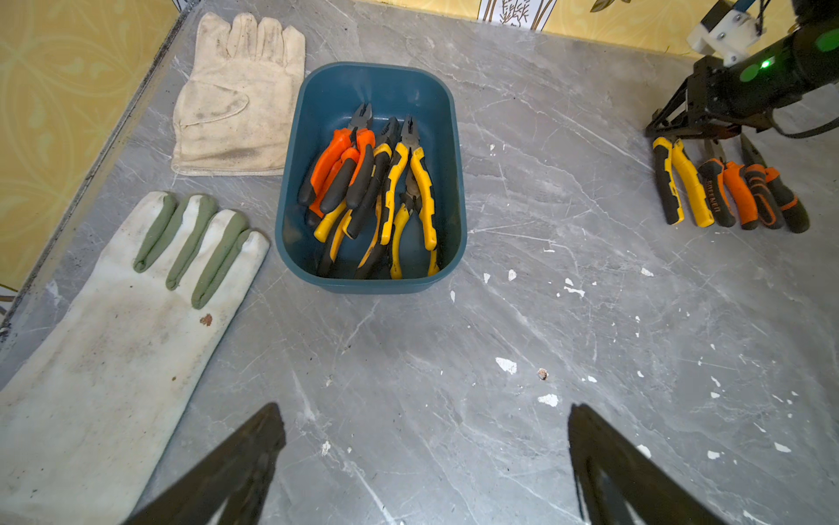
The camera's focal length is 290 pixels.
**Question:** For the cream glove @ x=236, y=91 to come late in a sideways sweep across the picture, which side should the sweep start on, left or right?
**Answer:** Right

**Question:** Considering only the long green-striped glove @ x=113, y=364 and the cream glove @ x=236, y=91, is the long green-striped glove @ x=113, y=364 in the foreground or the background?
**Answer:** The foreground

